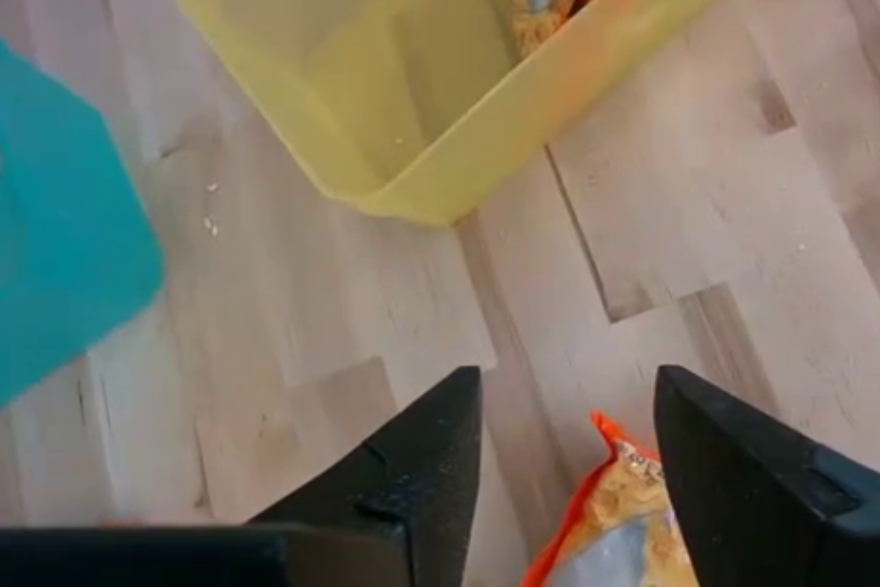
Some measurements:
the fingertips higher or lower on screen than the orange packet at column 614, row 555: higher
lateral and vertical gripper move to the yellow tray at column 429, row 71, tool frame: 5 centimetres left / 5 centimetres up
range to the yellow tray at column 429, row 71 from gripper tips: 19 centimetres
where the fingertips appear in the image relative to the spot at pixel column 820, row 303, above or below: below
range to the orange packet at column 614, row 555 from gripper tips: 9 centimetres
